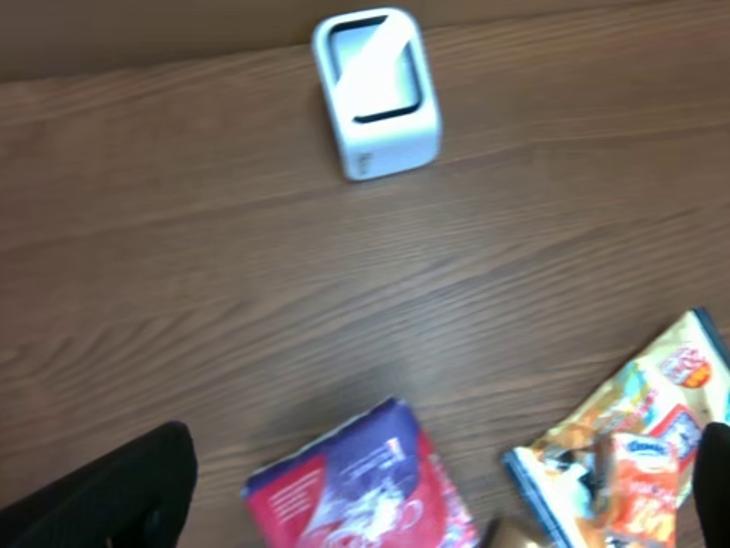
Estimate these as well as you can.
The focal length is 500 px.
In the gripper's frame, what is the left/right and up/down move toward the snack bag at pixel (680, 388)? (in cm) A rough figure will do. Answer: right: 20 and down: 19
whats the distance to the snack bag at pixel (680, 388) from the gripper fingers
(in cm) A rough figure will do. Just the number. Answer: 37
